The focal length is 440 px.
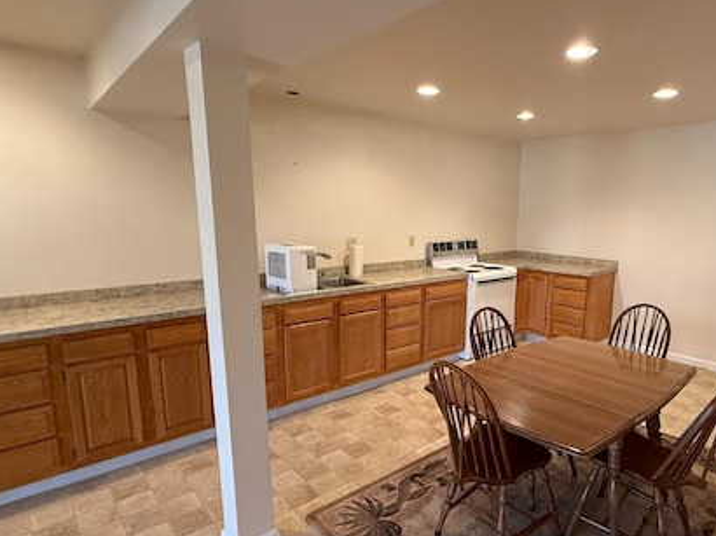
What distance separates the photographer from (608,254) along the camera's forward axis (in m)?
4.38

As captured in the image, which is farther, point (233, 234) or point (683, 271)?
point (683, 271)

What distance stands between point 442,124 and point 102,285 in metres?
3.13

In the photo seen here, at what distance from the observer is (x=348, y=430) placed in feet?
9.97

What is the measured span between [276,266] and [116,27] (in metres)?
1.63

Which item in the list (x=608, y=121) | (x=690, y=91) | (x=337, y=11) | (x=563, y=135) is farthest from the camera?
(x=563, y=135)

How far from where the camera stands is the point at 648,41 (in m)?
1.90

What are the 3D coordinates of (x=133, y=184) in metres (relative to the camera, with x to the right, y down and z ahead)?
(-1.40, -0.53, 3.21)

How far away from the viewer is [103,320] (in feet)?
8.67

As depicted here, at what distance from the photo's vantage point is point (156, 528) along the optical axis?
7.43ft

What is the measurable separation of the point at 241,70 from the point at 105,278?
77.8 inches

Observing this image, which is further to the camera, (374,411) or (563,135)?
(563,135)

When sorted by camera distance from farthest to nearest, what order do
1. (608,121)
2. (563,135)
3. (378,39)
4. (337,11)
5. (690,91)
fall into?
1. (563,135)
2. (608,121)
3. (690,91)
4. (378,39)
5. (337,11)

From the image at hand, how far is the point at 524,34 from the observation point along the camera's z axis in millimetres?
1968

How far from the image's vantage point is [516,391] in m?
1.90

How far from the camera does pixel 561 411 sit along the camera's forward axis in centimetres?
169

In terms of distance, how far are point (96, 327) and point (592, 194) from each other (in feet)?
14.7

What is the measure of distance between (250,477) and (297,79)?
7.76ft

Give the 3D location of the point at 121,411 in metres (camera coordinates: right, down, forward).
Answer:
(-1.30, 0.83, 2.75)

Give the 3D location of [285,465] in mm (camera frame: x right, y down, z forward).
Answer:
(-397, 1181, 2681)

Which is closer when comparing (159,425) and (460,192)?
(159,425)

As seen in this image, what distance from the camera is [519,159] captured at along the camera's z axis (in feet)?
17.1

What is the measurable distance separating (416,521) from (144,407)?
1.72 meters
